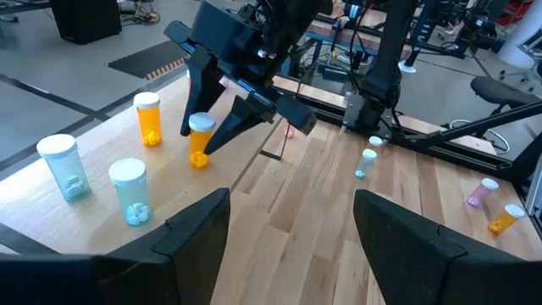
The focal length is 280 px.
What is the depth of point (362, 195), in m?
0.10
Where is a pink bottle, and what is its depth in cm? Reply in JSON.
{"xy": [488, 186], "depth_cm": 53.4}
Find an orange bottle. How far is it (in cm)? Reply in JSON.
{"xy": [147, 98], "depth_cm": 30.4}
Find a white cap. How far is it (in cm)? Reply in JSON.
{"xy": [57, 146], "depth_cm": 22.8}
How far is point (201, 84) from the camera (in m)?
0.30
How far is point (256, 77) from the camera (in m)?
0.30
